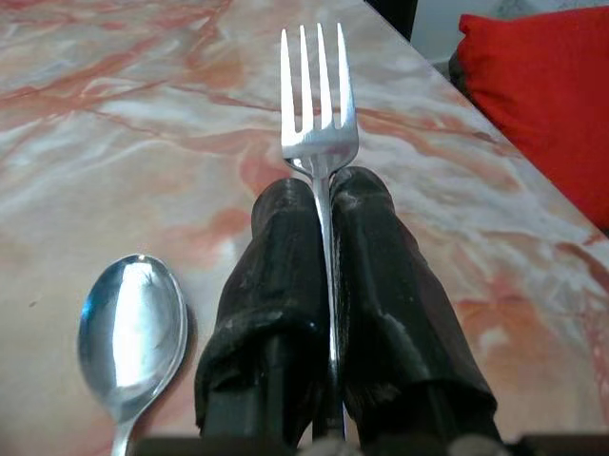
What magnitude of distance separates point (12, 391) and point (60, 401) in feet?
0.06

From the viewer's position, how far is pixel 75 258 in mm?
173

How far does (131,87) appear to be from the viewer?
275 millimetres

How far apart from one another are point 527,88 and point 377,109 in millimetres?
364

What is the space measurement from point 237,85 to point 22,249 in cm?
17.1

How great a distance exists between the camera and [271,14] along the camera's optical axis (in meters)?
0.37

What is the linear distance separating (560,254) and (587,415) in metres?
0.07

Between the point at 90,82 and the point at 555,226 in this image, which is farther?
the point at 90,82

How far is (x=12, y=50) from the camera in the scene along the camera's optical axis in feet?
1.03

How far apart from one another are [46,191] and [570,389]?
0.836 ft

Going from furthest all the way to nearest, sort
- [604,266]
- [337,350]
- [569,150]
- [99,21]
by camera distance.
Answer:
[569,150], [99,21], [604,266], [337,350]

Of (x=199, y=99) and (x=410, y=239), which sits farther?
(x=199, y=99)

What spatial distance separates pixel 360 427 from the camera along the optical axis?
65 mm

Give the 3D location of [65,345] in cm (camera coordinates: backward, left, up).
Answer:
(-14.4, 9.1, -4.6)

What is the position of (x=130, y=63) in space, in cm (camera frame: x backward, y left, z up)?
(-30.1, 13.8, 12.7)

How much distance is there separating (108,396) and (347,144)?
0.12m

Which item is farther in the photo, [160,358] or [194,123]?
[194,123]

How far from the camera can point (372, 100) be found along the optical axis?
269 mm

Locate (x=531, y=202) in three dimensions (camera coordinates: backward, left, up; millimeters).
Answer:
(-204, -121, 12)

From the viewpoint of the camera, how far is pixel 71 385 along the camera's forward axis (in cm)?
13.5

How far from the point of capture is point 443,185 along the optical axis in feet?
0.69

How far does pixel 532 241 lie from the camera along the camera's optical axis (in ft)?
0.61

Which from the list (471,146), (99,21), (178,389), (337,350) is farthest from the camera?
(99,21)
